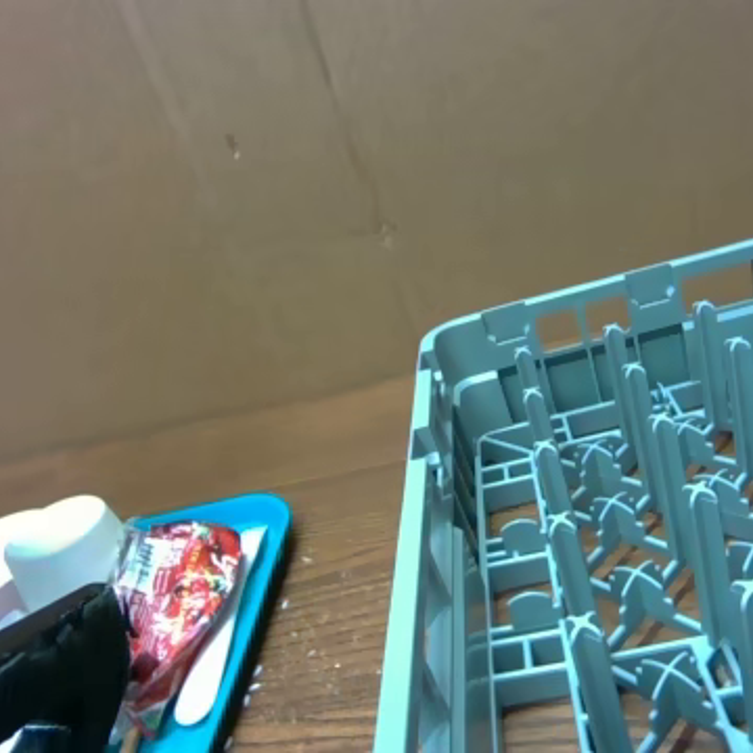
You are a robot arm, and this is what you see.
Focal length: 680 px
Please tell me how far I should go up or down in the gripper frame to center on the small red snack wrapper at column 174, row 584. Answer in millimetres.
You'd move 198 millimetres down.
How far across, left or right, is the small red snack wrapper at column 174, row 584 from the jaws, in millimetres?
Just about 156 millimetres to the left.
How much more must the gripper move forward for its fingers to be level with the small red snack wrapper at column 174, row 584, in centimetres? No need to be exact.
Approximately 23 centimetres.
